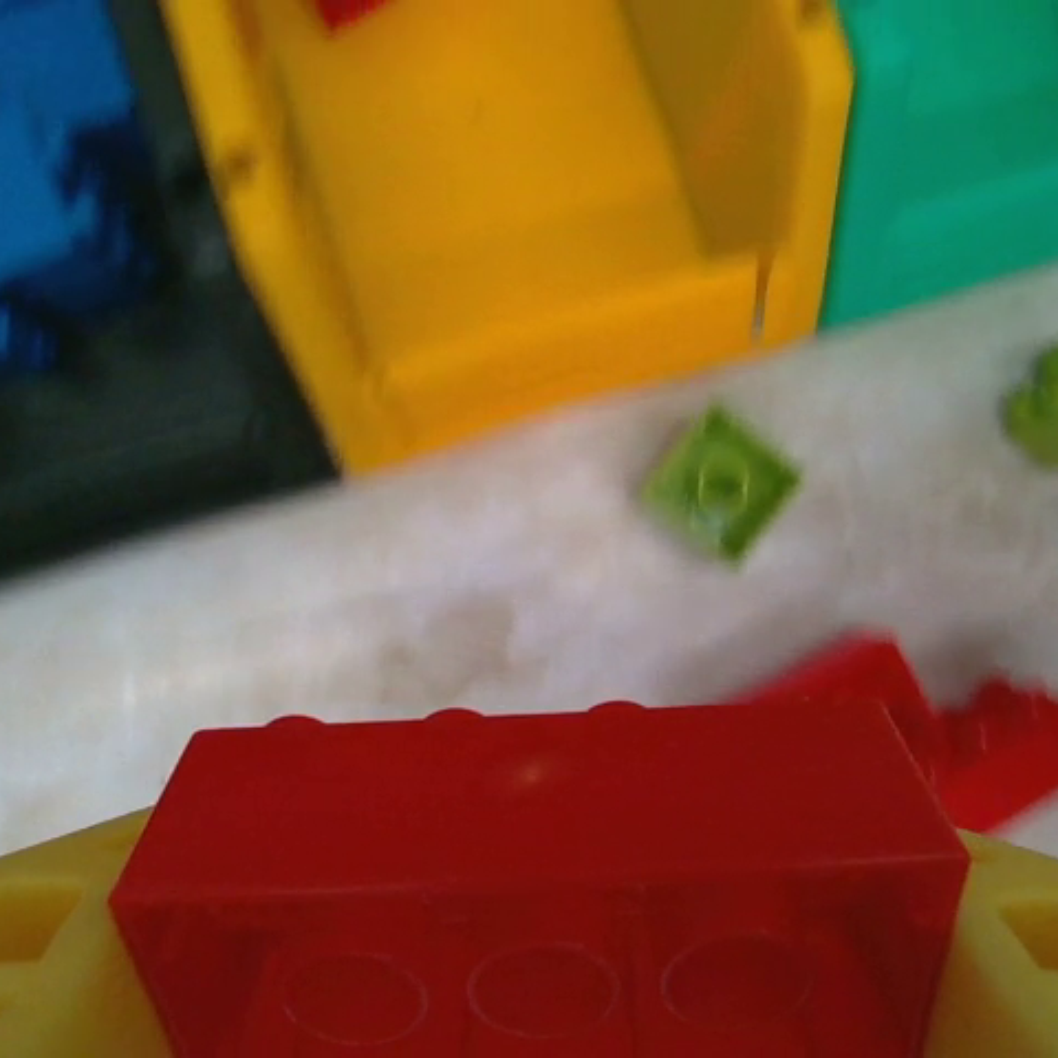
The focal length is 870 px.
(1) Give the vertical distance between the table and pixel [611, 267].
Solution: 0.0 centimetres
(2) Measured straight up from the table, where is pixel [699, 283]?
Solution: 4.5 centimetres
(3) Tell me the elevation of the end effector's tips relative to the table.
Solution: 14.7 centimetres
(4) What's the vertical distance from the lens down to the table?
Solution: 24.0 centimetres
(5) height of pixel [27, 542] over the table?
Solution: 3.5 centimetres
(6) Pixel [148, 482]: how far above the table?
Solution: 4.0 centimetres
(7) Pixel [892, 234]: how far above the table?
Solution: 4.8 centimetres
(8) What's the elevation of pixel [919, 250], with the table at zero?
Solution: 4.3 centimetres
